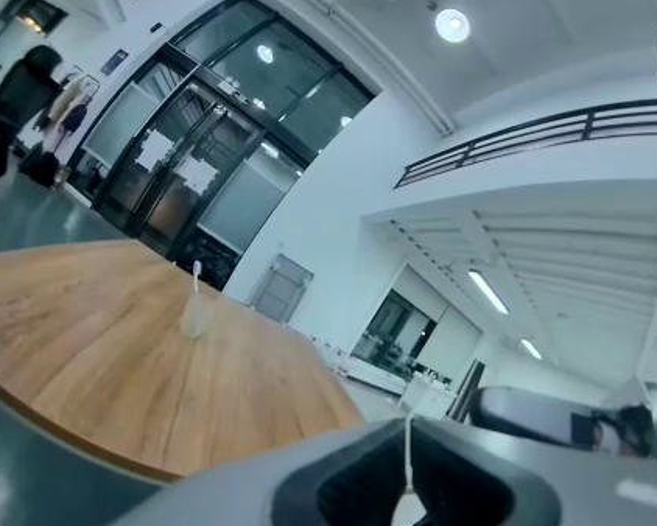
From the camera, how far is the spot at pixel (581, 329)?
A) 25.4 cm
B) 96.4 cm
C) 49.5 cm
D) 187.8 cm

D)

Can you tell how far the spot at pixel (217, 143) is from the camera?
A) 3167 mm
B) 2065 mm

A)

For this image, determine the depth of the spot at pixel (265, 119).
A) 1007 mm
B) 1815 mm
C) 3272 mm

C)

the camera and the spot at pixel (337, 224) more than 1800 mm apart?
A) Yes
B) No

A)

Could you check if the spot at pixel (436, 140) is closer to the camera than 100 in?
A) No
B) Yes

A)

